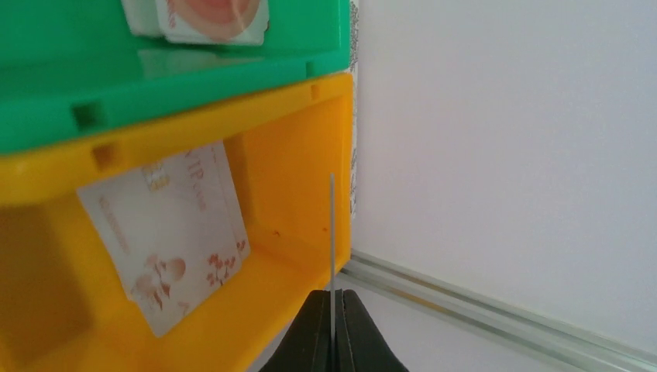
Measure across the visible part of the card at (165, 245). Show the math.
Physical size: about 5.6 cm
Edges: (114, 264), (230, 222)
Apparent size = sqrt((230 - 114)^2 + (264 - 222)^2) = 123 px
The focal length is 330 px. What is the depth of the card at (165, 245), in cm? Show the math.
Depth = focal length * physical size / apparent size = 330 * 5.6 / 123 = 15.0 cm
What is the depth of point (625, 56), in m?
0.224
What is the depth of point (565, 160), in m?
0.265
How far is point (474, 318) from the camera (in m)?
0.341
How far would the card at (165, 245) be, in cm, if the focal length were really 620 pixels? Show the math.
Depth = focal length * physical size / apparent size = 620 * 5.6 / 123 = 28.2 cm
